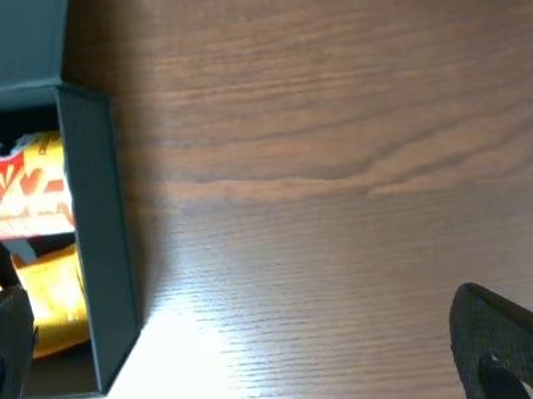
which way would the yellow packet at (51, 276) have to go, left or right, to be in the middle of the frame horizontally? right
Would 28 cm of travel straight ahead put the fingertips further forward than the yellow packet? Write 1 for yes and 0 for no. 1
